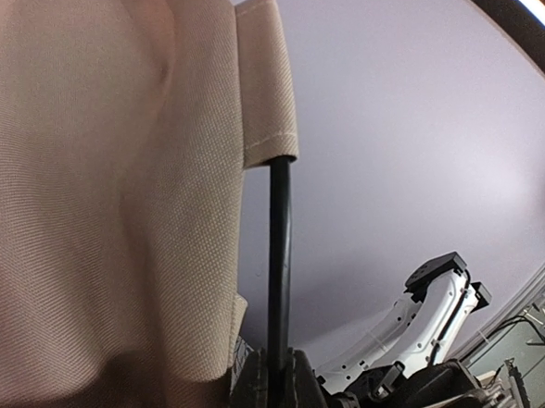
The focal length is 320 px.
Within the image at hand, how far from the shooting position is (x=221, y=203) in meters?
0.094

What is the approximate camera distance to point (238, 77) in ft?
0.346

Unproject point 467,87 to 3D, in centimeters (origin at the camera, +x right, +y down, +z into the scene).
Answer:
(42.1, -25.3, 56.3)

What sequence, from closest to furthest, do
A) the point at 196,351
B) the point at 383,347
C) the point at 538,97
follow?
the point at 196,351 < the point at 383,347 < the point at 538,97

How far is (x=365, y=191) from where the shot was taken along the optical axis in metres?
0.625

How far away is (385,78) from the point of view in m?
0.605

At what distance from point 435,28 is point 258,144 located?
71.2cm

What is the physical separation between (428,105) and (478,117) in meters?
0.119

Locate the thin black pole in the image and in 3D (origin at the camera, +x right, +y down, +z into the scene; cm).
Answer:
(278, 264), at (0.2, 1.6, 8.2)

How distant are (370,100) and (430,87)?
5.45 inches

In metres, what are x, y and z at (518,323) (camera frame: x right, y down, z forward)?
(0.553, 0.270, 0.527)

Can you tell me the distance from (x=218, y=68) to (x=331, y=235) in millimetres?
568

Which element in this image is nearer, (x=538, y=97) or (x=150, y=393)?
(x=150, y=393)

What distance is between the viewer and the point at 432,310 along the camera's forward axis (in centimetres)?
32.3

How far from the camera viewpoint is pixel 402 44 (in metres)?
0.592

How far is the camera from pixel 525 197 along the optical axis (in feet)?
1.775

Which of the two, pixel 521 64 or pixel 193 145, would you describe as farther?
pixel 521 64

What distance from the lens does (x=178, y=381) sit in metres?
0.081
